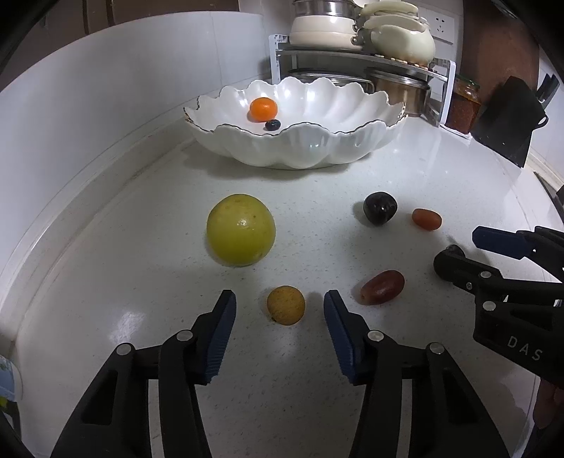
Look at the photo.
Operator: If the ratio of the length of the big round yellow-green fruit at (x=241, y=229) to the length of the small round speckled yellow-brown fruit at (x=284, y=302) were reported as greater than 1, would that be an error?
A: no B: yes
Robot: A
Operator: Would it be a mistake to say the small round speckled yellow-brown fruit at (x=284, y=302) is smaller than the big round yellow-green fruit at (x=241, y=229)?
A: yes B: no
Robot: B
